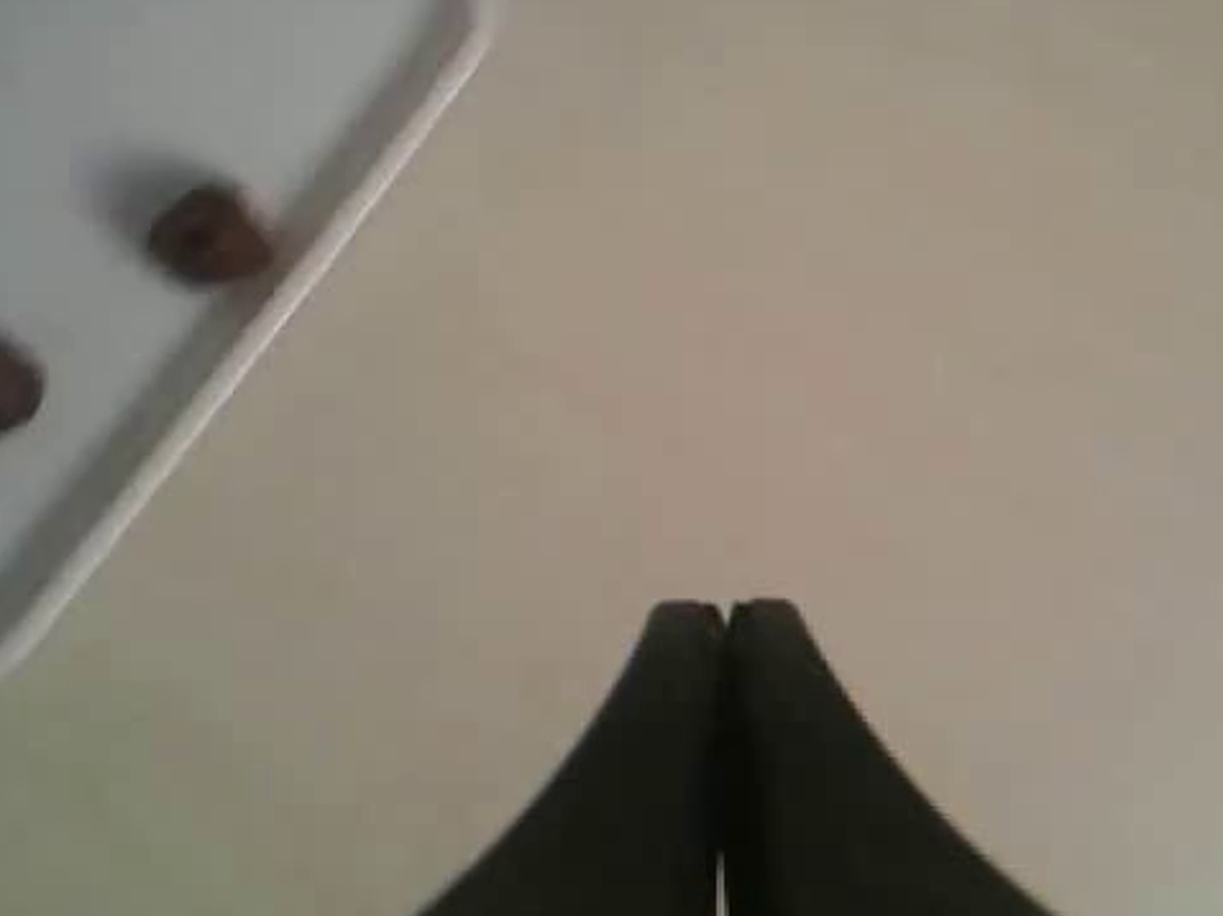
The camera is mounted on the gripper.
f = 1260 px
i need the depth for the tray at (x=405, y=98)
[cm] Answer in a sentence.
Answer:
From where the picture was taken, the tray at (x=405, y=98) is about 35.3 cm away.
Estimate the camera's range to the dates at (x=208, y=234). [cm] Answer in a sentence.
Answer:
Seen from the camera, the dates at (x=208, y=234) lies at a depth of 32.4 cm.
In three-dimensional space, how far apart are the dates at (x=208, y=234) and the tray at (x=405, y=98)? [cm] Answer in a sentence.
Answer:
The distance separating the dates at (x=208, y=234) and the tray at (x=405, y=98) is roughly 6.6 cm.
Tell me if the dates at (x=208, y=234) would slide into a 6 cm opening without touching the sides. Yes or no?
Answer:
Yes
